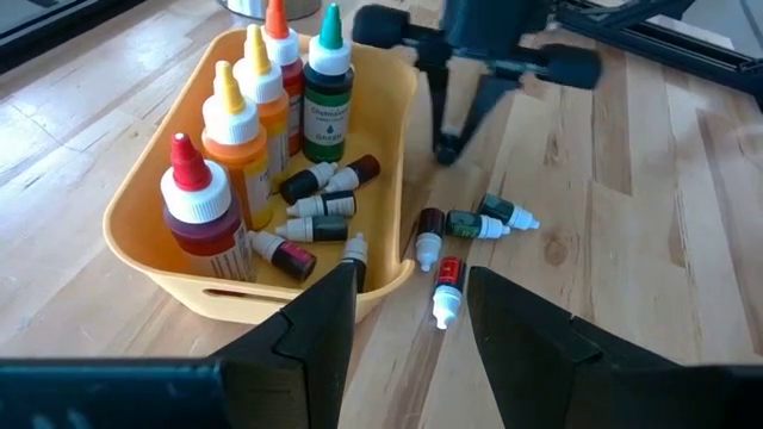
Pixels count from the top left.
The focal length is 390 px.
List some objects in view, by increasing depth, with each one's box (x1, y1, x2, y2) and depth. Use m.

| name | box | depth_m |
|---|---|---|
| red-capped dye bottle | [161, 133, 255, 281] | 0.169 |
| yellow plastic bin | [104, 30, 417, 324] | 0.181 |
| orange dye bottle | [201, 61, 273, 230] | 0.201 |
| orange dye bottle | [234, 25, 290, 192] | 0.220 |
| black tripod | [353, 0, 601, 164] | 0.240 |
| red-capped dye bottle | [249, 231, 317, 281] | 0.244 |
| orange dye bottle | [263, 0, 305, 156] | 0.245 |
| red-capped dye bottle | [433, 256, 467, 330] | 0.257 |
| green dye bottle | [303, 4, 354, 163] | 0.258 |
| small dropper bottle | [275, 216, 348, 242] | 0.264 |
| small dropper bottle | [286, 191, 356, 217] | 0.278 |
| small dropper bottle | [280, 162, 337, 204] | 0.281 |
| small dropper bottle | [416, 207, 446, 272] | 0.284 |
| small dropper bottle | [446, 210, 510, 238] | 0.291 |
| small dropper bottle | [324, 155, 380, 193] | 0.301 |
| small dropper bottle | [478, 193, 540, 230] | 0.305 |

